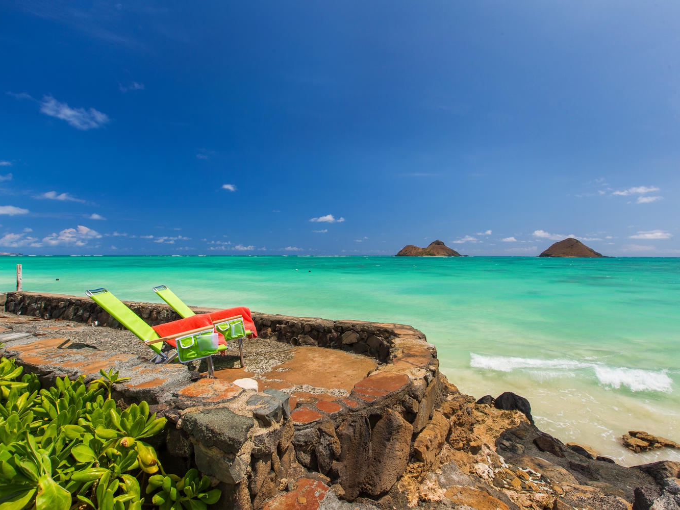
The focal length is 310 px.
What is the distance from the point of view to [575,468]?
2.98 m

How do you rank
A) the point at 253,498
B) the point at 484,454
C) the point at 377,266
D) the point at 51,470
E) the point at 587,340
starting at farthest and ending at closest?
the point at 377,266
the point at 587,340
the point at 484,454
the point at 253,498
the point at 51,470

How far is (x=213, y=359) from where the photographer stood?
170 inches

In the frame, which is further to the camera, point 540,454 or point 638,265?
point 638,265

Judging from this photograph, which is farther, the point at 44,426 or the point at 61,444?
the point at 44,426

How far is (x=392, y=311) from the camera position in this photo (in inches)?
452

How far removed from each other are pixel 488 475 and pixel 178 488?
2.32 meters

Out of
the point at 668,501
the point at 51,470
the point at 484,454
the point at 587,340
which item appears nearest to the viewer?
the point at 51,470

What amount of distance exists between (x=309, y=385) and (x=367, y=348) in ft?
4.61

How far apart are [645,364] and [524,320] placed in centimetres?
393

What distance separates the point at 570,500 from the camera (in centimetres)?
232

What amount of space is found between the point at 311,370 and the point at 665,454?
160 inches

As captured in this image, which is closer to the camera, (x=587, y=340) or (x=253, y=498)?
(x=253, y=498)

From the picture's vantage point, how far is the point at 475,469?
8.50 ft

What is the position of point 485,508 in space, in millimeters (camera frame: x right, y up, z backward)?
(931, -1628, -1992)

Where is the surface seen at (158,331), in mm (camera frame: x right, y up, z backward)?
(-2092, -896, -3664)

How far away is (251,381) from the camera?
93.4 inches

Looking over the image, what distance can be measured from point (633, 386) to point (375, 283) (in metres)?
16.1

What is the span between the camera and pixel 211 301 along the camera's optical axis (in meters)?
14.3

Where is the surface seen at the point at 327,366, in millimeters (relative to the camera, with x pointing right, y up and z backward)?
(-148, -1391, -3860)

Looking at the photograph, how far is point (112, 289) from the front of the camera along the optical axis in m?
17.6

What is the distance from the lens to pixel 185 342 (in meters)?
3.26

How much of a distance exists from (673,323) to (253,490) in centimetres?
1375
